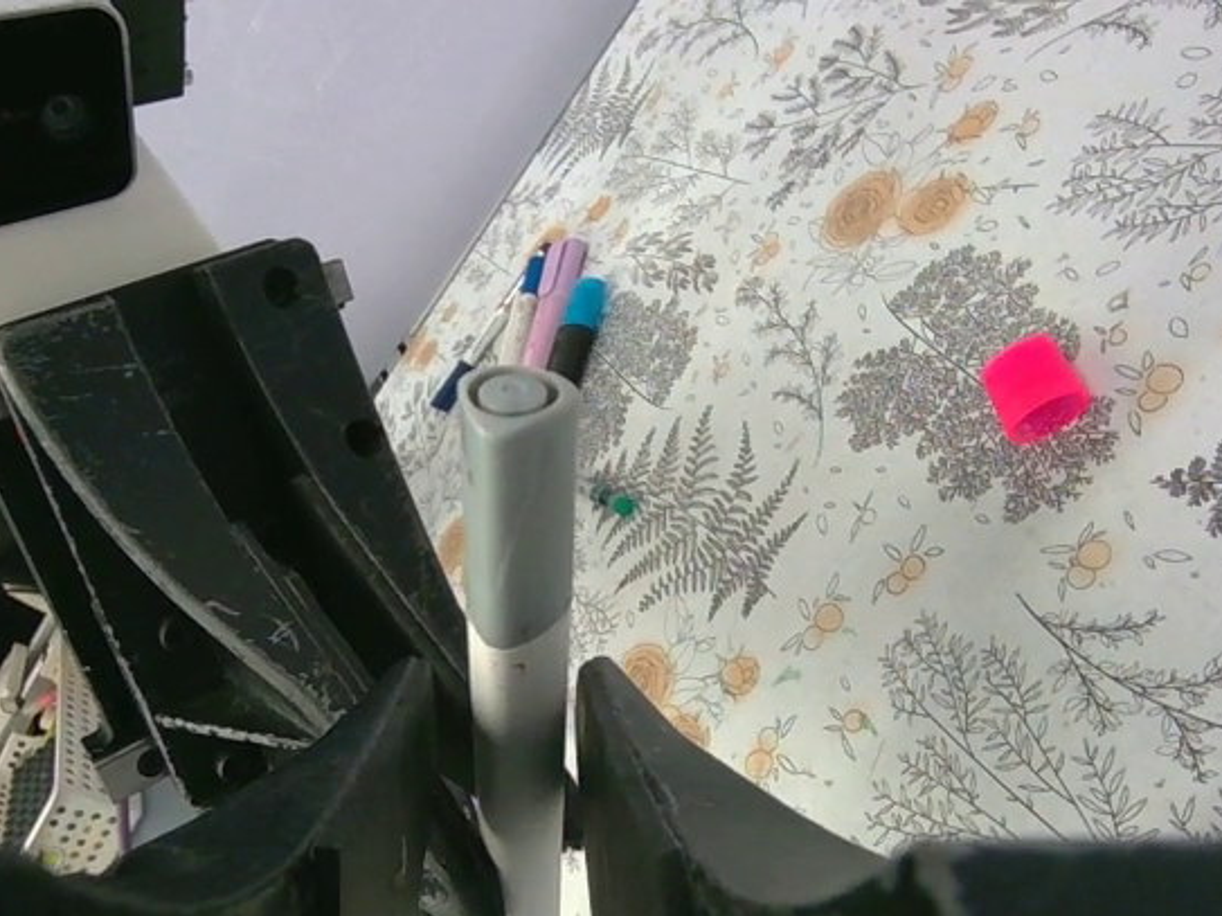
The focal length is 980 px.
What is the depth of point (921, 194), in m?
0.41
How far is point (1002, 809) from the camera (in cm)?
28.9
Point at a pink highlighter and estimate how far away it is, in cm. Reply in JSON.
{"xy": [561, 271], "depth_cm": 62.0}
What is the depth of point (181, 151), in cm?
78.5
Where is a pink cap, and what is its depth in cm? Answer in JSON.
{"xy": [1038, 394], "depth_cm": 31.7}
